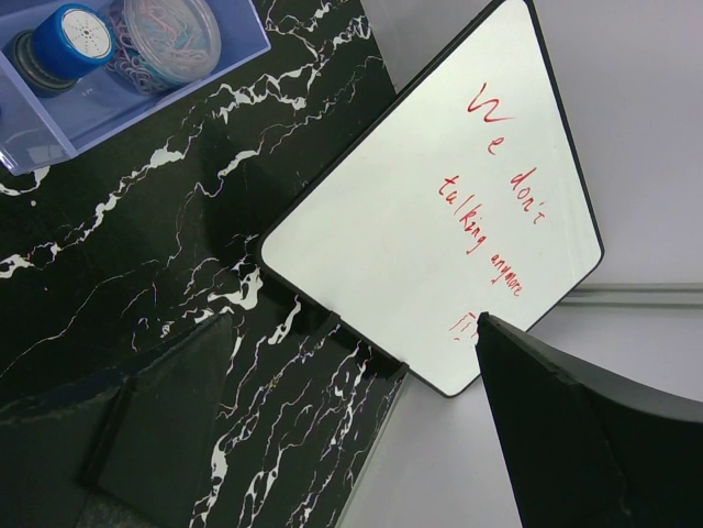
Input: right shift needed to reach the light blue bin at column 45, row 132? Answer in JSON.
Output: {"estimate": false}
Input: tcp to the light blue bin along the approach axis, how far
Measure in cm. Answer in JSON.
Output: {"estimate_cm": 9.0}
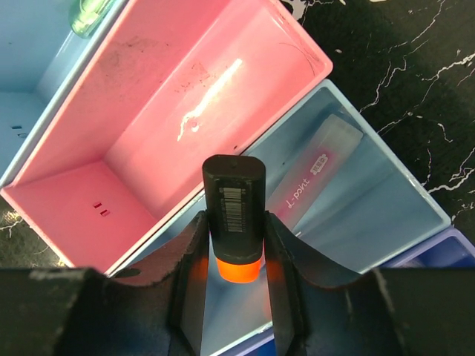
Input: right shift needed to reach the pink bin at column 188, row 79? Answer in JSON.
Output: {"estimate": false}
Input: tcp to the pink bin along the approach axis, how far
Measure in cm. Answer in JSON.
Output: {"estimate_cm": 8.8}
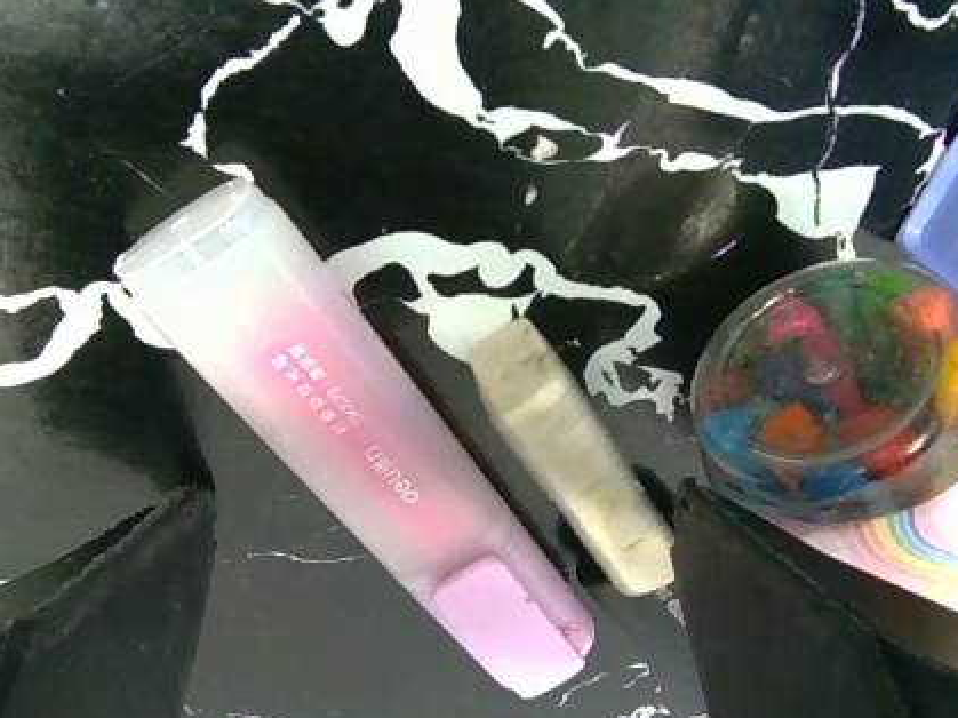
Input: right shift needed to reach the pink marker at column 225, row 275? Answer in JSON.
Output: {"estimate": false}
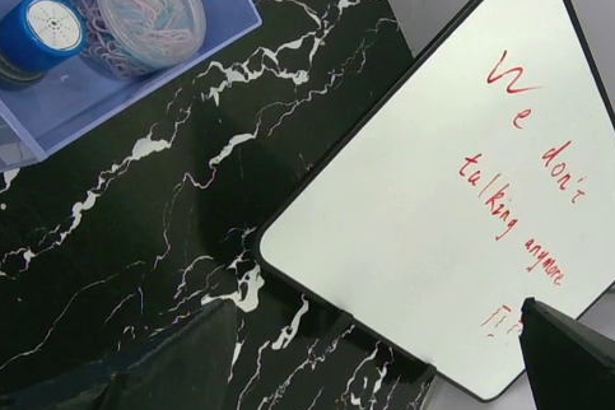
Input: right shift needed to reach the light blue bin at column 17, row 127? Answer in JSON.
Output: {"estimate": false}
